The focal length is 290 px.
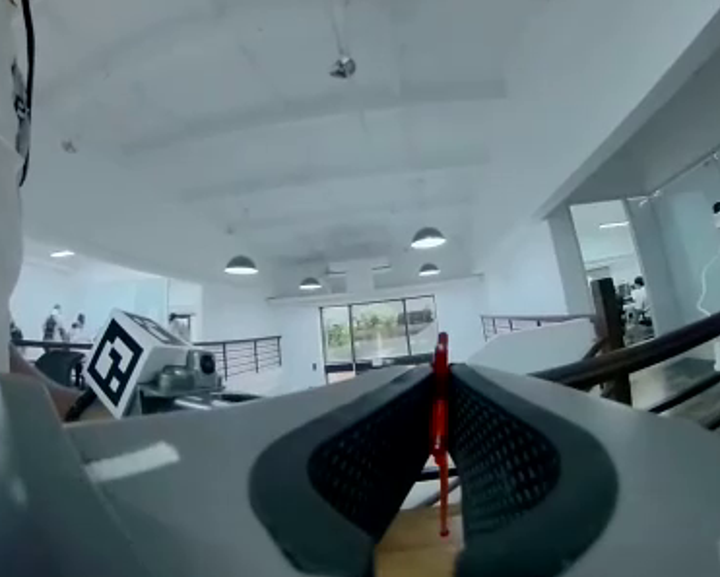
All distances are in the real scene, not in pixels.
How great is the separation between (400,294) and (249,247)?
11.979ft

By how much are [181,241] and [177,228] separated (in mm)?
301

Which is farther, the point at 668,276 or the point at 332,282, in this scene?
the point at 332,282

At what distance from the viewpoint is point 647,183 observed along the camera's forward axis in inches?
105.27

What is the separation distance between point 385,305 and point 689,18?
6821mm

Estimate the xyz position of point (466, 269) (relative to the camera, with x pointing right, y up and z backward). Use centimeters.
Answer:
(248.3, 40.8, -659.2)

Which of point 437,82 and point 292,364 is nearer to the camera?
point 437,82

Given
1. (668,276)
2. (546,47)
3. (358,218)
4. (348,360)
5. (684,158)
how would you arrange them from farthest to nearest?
(348,360) > (358,218) > (668,276) > (684,158) > (546,47)

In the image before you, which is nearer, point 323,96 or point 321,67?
point 321,67

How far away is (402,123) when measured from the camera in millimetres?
3482

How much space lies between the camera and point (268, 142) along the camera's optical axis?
3891mm

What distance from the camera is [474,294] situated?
651.8cm

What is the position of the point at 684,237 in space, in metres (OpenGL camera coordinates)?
(4.163, 0.436, -2.299)

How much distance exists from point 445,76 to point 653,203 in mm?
3579

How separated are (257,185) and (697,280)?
6843 mm

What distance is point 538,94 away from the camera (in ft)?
6.864

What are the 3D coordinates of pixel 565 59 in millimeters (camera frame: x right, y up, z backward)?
(1566, 1820, -1478)

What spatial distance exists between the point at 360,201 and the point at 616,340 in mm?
4824

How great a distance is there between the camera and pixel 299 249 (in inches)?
267.86

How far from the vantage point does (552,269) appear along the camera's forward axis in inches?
128.66

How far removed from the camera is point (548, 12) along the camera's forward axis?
4.775ft

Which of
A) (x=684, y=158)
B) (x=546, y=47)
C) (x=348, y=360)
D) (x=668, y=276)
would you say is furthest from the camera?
(x=348, y=360)

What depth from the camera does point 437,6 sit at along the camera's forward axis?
1.804 m
